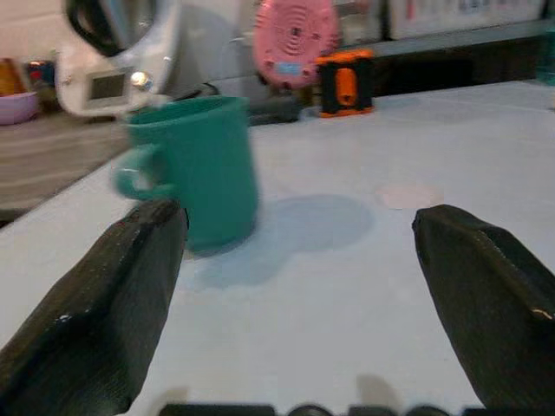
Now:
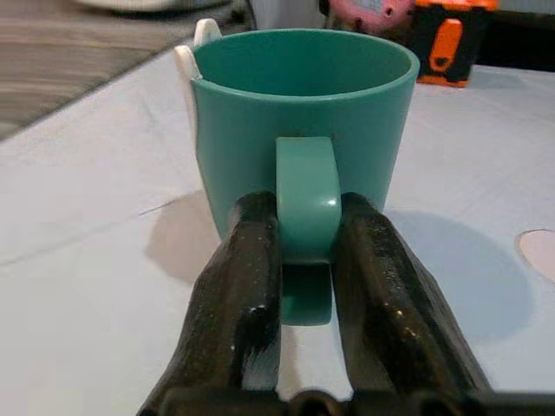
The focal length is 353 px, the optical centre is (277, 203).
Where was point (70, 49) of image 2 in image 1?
[77, 149]
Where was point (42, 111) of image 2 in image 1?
[60, 188]
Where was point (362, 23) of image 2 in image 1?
[289, 85]
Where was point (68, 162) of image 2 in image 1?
[80, 212]
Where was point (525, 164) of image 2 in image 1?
[403, 153]
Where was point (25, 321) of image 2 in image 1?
hidden
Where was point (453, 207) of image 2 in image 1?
[340, 186]
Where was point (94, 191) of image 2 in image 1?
[97, 222]
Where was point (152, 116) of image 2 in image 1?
hidden
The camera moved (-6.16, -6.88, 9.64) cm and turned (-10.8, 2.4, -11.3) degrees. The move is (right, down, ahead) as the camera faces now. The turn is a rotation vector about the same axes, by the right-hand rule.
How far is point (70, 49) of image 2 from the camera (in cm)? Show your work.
In image 1: (77, 149)
Lens distortion: small
Corrected for the turn = (77, 149) rotated by (10.8, -2.4, 11.3) degrees = (67, 32)
Parallax in y = 32 - 49 = -17 px
Pixels from centre = 32 - 203 = -171 px
Depth = (focal length · move down - pixels from centre · move ahead) / parallax = (353 · (-6.88) - (-171) · 9.64) / (-17) = (-2428.64 - (-1648.44)) / (-17) = -780.2 / (-17) = 45.9 cm
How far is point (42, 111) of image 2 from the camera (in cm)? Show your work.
In image 1: (60, 188)
Lens distortion: small
Corrected for the turn = (60, 188) rotated by (10.8, -2.4, 11.3) degrees = (45, 72)
Parallax in y = 72 - 111 = -39 px
Pixels from centre = 72 - 203 = -131 px
Depth = (focal length · move down - pixels from centre · move ahead) / parallax = (353 · (-6.88) - (-131) · 9.64) / (-39) = (-2428.64 - (-1262.84)) / (-39) = -1165.8 / (-39) = 29.9 cm
